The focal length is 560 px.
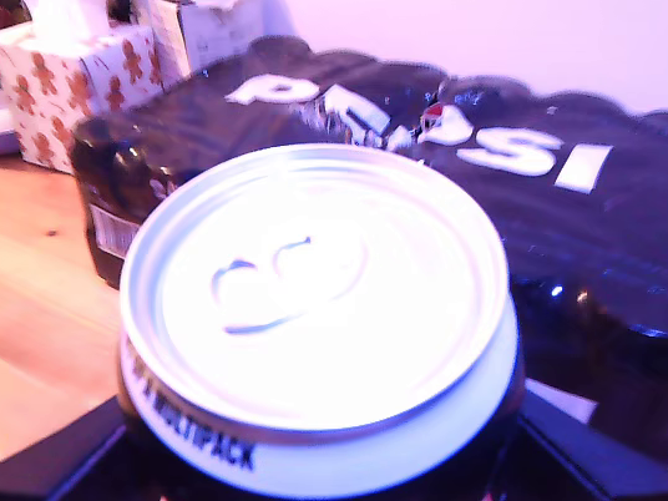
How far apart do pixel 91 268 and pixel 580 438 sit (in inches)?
16.28

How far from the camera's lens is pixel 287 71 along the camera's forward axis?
1.478ft

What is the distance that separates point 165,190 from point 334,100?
0.14m

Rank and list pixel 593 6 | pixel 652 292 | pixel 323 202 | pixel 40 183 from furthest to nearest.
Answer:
pixel 40 183 > pixel 593 6 > pixel 652 292 > pixel 323 202

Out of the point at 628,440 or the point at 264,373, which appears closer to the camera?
the point at 264,373

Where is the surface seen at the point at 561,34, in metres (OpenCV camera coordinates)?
(0.174, -0.165, 0.441)

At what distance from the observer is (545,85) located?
465 millimetres

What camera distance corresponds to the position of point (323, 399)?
67 mm

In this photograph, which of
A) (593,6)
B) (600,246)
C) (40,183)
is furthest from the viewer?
(40,183)

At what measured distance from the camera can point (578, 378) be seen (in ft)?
0.83

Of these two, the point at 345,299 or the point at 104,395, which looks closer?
the point at 345,299

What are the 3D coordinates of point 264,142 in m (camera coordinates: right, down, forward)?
(-0.043, -0.067, 0.348)

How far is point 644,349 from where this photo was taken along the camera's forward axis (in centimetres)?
23.3

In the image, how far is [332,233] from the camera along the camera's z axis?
8.8 centimetres

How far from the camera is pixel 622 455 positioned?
88 mm

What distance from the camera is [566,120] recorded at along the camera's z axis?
0.39 m

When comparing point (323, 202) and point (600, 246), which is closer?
point (323, 202)

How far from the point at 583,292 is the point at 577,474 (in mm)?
176

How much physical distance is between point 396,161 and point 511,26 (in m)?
0.41

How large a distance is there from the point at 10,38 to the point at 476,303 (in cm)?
55.2

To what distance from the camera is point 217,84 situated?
0.43m

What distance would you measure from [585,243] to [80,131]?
30.6 centimetres

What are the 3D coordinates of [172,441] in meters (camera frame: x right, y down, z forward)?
(-0.021, 0.025, 0.072)
